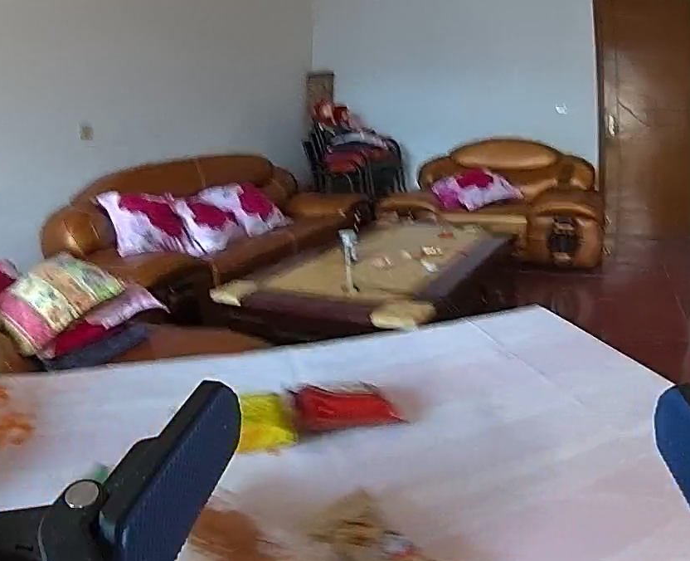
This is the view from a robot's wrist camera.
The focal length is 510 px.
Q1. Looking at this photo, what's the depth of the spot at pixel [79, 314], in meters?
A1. 1.302 m

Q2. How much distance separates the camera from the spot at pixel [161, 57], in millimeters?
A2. 3051 mm

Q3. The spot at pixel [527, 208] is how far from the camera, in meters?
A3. 3.131 m

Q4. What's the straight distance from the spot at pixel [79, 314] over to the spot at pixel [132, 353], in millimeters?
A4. 201 mm

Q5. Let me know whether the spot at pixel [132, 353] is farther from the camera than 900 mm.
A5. yes

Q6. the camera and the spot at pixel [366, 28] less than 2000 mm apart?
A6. no

